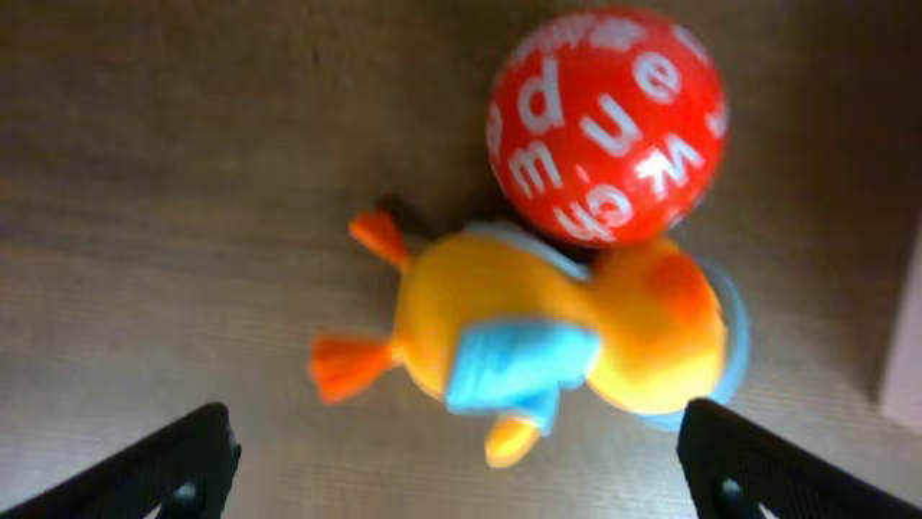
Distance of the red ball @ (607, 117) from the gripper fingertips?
Looks like 74 mm.
